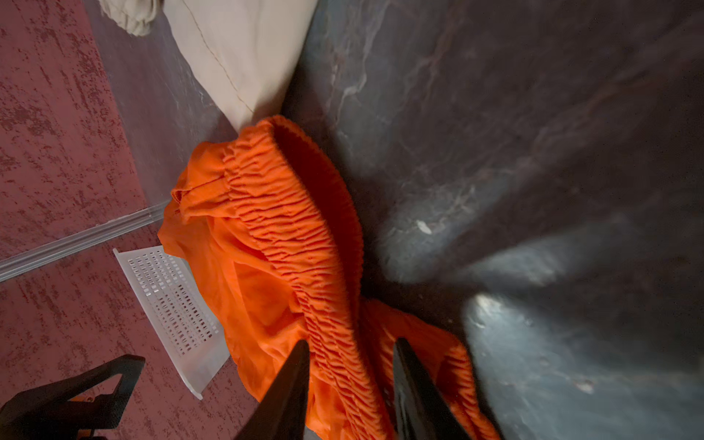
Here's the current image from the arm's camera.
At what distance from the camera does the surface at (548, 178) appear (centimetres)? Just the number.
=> 6.2
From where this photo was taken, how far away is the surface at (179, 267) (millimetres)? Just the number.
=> 602
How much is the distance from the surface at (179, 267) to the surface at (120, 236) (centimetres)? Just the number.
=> 34.5
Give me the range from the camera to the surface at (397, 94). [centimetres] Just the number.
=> 8.0
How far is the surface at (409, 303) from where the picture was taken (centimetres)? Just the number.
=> 11.5
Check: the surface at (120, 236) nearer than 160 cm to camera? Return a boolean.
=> True
